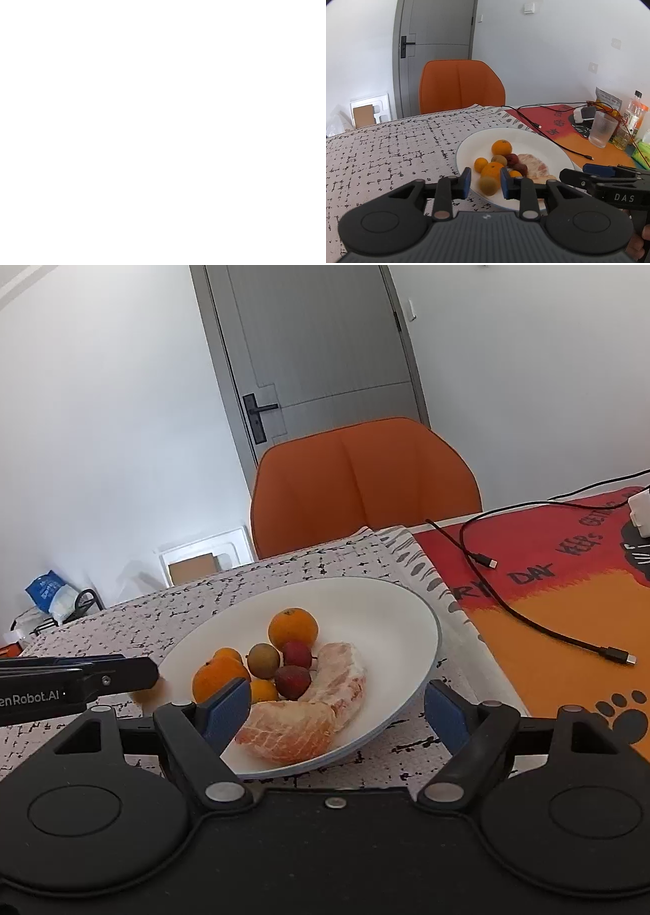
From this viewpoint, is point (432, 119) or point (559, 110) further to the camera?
point (559, 110)

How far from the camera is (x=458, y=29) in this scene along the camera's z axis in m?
1.332

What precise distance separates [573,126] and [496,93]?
1.461 ft

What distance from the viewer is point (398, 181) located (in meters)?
0.208

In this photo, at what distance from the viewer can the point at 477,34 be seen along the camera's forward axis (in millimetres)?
1379

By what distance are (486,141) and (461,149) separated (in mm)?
65

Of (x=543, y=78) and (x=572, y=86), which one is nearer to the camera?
(x=572, y=86)

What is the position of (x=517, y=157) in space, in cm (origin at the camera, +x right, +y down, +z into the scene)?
(5.5, 3.9, 26.6)

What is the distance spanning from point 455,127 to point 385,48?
1387 mm

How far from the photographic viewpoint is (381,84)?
1184 millimetres

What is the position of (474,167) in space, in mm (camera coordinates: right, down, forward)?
(-19, 53, 242)

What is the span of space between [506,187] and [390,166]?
230 millimetres

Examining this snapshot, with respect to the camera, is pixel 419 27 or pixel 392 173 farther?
pixel 419 27

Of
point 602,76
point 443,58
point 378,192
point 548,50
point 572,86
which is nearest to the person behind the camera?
point 378,192

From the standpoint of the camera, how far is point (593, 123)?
39.4 centimetres

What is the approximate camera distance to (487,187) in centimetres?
19.8

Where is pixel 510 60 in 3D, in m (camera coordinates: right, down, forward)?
(0.194, -0.594, 1.084)

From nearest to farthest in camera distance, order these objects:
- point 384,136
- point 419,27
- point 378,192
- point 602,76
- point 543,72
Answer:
point 378,192, point 384,136, point 602,76, point 543,72, point 419,27

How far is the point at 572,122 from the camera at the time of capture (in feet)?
1.756

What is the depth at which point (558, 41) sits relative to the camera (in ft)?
2.289

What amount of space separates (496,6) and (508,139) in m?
1.394

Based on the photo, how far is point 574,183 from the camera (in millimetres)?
139

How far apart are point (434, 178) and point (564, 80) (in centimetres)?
84.8
